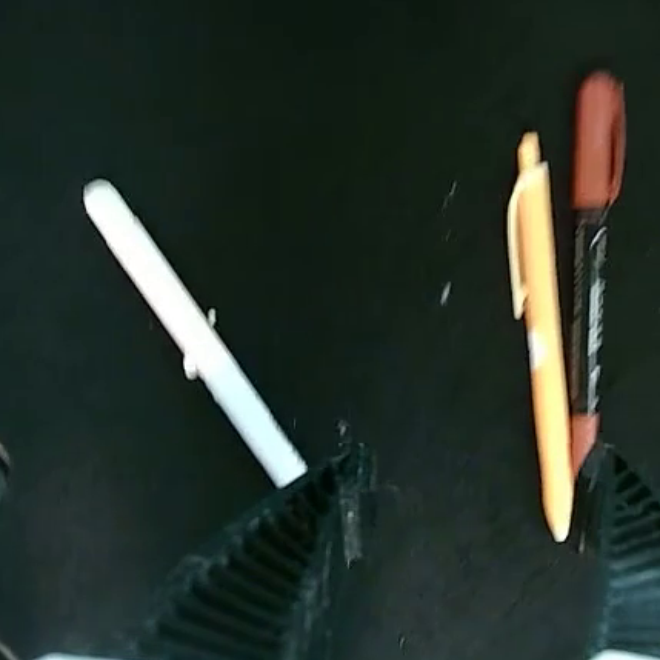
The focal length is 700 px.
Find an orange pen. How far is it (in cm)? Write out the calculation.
Location: (531, 206)
Edge pixels: (522, 139), (556, 541)
Apparent span = sqrt((556 - 522)^2 + (541 - 139)^2) = 403 px
Real span: about 15.7 cm
Depth = focal length * real span / apparent span = 700 * 15.7 / 403 = 27.3 cm
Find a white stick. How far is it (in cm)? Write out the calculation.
Location: (131, 245)
Edge pixels: (176, 342), (206, 321)
Apparent span = sqrt((206 - 176)^2 + (342 - 321)^2) = 37 px
Real span: about 1.4 cm
Depth = focal length * real span / apparent span = 700 * 1.4 / 37 = 26.5 cm
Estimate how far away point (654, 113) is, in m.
0.26
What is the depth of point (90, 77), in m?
0.25
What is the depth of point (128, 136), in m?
0.25
